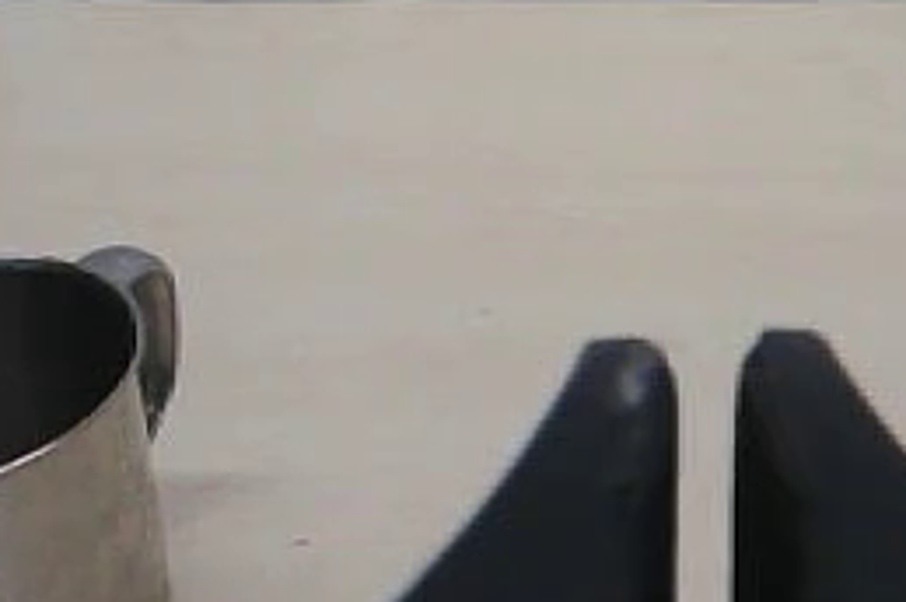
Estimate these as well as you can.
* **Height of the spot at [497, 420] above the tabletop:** 0.0 inches.
